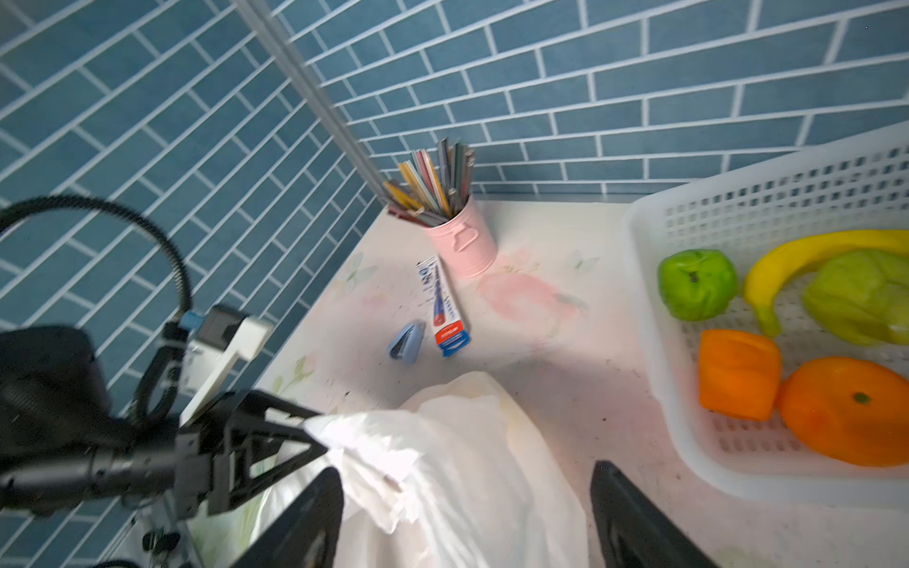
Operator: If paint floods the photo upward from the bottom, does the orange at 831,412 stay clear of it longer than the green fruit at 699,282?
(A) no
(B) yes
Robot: A
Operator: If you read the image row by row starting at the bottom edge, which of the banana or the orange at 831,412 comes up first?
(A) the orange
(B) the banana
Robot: A
